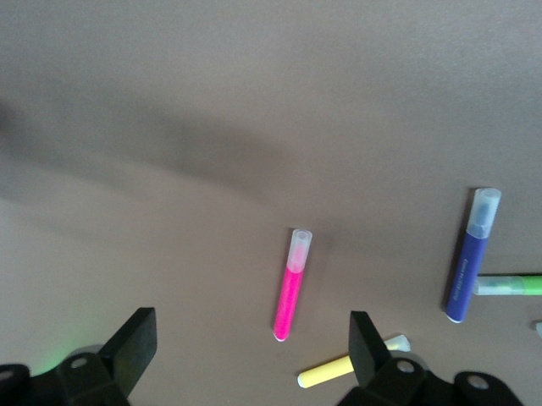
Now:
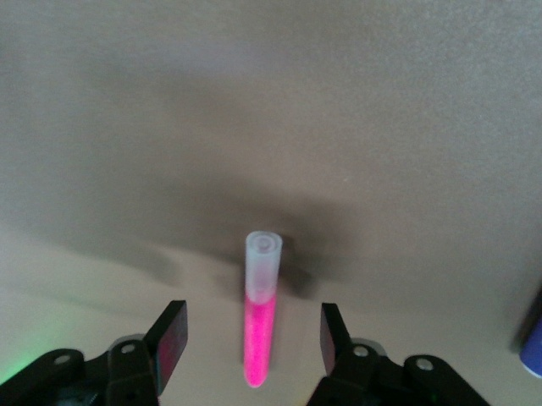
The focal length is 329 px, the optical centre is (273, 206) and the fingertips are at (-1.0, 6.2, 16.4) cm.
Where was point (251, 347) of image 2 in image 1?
[283, 306]
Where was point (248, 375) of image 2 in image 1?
[277, 331]
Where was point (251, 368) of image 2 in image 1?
[281, 324]
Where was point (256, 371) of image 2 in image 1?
[284, 327]
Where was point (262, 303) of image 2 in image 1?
[297, 272]
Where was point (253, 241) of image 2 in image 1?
[296, 233]
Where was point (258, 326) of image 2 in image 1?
[291, 289]
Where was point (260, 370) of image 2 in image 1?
[287, 325]
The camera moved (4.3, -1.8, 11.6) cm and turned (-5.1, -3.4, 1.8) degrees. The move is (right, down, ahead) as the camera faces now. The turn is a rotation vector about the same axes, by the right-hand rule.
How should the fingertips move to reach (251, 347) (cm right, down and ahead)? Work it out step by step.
Same point in image 1: (283, 306)
Lens distortion: small
Without the rotation = (283, 306) rotated by (5.1, 3.4, -1.8) degrees = (305, 274)
Parallax in y = 274 - 347 = -73 px
Pixels from centre = 274 - 206 = 68 px
Depth = (focal length * move down - pixels from centre * move ahead) / parallax = (329 * (-1.8) - 68 * 11.6) / (-73) = (-592.2 - 788.8) / (-73) = -1381 / (-73) = 18.9 cm
Right of the camera = (x - centre x) * depth / focal length = (251 - 273) * 18.9 / 329 = -1.3 cm
Down from the camera = (y - centre y) * depth / focal length = (347 - 206) * 18.9 / 329 = 8.1 cm
Offset = (right, down, depth) - fingertips = (-1.3, 8.1, 18.9) - (-1.0, 6.2, 16.4) = (-0.3, 1.9, 2.5) cm
Is that point where the fingertips would close? no
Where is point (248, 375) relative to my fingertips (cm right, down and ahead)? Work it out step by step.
Same point in image 1: (277, 331)
Lens distortion: small
Without the rotation = (277, 331) rotated by (5.1, 3.4, -1.8) degrees = (300, 298)
Parallax in y = 298 - 375 = -77 px
Pixels from centre = 298 - 206 = 92 px
Depth = (focal length * move down - pixels from centre * move ahead) / parallax = (329 * (-1.8) - 92 * 11.6) / (-77) = (-592.2 - 1067.2) / (-77) = -1659.4 / (-77) = 21.6 cm
Right of the camera = (x - centre x) * depth / focal length = (248 - 273) * 21.6 / 329 = -1.6 cm
Down from the camera = (y - centre y) * depth / focal length = (375 - 206) * 21.6 / 329 = 11.1 cm
Offset = (right, down, depth) - fingertips = (-1.6, 11.1, 21.6) - (-1.0, 6.2, 16.4) = (-0.6, 4.9, 5.2) cm
Is that point where the fingertips would close? no
